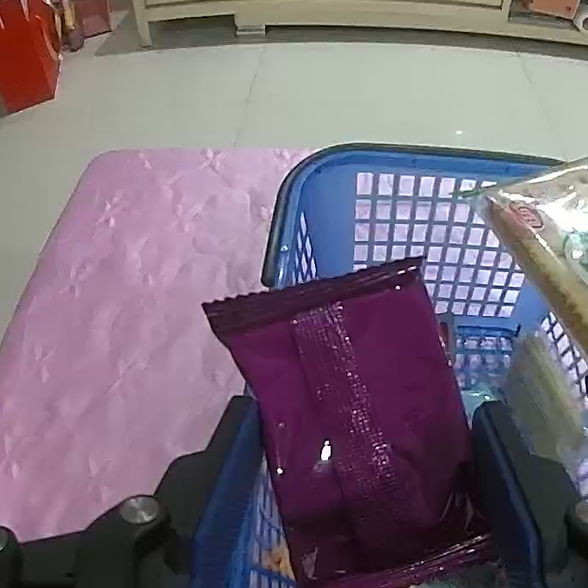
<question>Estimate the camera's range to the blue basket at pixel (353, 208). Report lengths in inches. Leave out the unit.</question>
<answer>11.5</answer>
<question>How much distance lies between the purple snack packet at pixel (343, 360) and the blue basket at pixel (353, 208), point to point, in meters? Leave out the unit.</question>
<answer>0.183</answer>
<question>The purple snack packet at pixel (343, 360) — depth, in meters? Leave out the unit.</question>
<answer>0.118</answer>
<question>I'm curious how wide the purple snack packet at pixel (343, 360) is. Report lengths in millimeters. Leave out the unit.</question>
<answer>45</answer>
